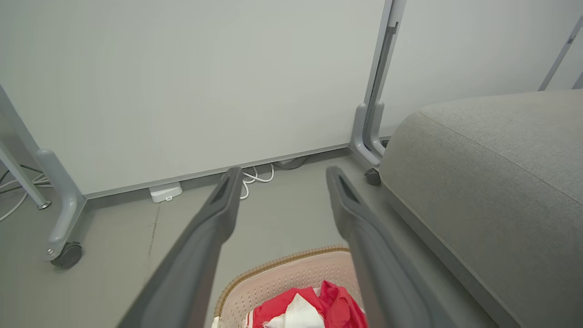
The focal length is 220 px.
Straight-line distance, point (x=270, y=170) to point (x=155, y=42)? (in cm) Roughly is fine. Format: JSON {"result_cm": 53}
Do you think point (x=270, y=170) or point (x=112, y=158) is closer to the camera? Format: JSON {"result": "point (x=112, y=158)"}
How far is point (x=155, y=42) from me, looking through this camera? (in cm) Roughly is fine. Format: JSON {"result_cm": 49}
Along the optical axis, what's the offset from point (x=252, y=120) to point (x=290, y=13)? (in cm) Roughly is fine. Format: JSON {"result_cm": -13}
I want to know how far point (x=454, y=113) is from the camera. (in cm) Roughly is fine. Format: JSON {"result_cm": 49}
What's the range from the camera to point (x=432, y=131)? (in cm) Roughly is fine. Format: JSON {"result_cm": 49}
